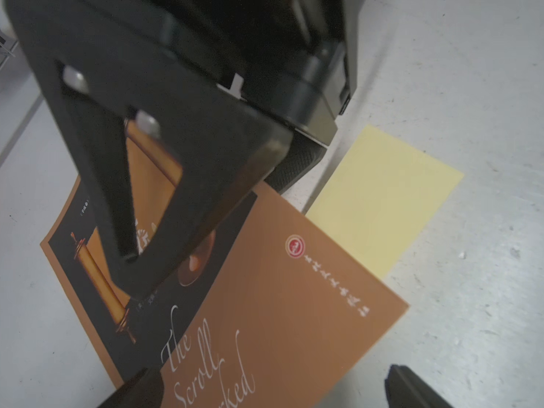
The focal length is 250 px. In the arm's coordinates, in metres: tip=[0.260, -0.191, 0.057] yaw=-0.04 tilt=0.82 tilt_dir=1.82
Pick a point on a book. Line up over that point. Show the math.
Book: pixel (263, 304)
Going straight down, the gripper lands at: (270, 350)
Error right in the image ≈ 0.005 m, ignoring height (the point only appears left of the landing spot because of the viewpoint)
Error up in the image ≈ 0.022 m
Image right, in the arm's axes = (cos(yaw), sin(yaw)) = (cos(-0.04), sin(-0.04)) = (0.999, -0.040)
Image up, in the arm's axes = (-sin(yaw), cos(yaw)) = (0.040, 0.999)
Move = error right × image right + error up × image up = 0.005 × (0.999, -0.040) + 0.022 × (0.040, 0.999) = (0.006, 0.022) m
New position = tip + move = (0.260, -0.191) + (0.006, 0.022) = (0.266, -0.169) m
Length of the move = √(0.006² + 0.022²) = 0.023 m
Lined up to begin with (within 0.02 m)? 0.023 ≥ 0.02, so no
